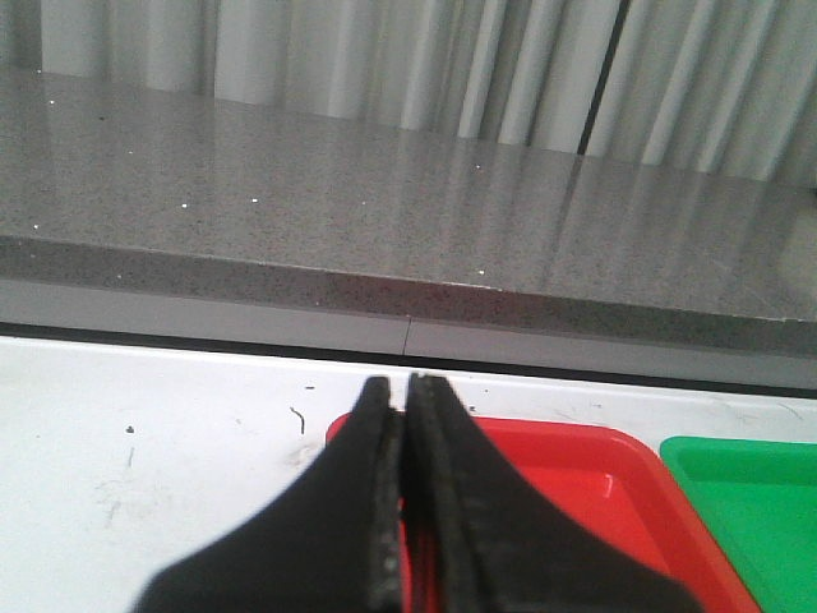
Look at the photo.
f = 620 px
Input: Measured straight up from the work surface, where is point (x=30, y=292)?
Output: It's 42 mm up.
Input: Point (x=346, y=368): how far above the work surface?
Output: It's 0 mm up.
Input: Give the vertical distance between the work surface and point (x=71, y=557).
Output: It's 0 mm up.
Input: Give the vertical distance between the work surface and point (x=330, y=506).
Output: Its height is 274 mm.
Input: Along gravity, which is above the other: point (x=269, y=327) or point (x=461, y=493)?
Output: It's point (x=461, y=493).
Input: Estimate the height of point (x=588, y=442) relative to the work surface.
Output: It's 28 mm up.
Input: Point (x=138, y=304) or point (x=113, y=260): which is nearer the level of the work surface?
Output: Point (x=138, y=304) is lower.
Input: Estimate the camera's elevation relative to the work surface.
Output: The camera is at 330 mm.
